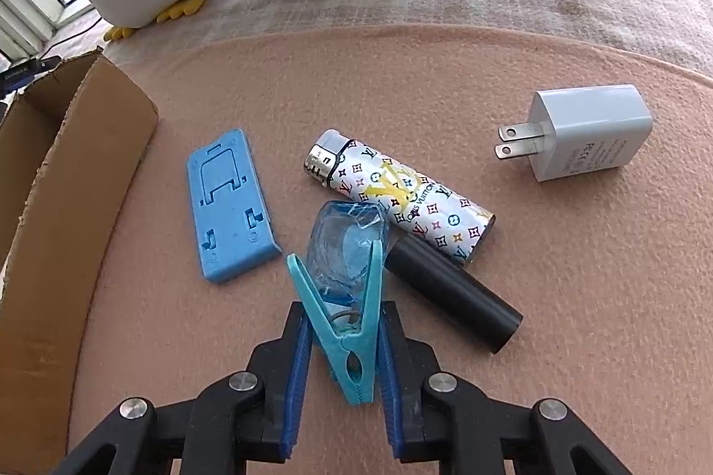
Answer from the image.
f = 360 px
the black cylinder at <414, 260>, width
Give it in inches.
0.6 inches
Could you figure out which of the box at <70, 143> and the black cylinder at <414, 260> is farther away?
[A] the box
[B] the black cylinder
[A]
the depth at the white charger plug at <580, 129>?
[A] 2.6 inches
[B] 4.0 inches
[B]
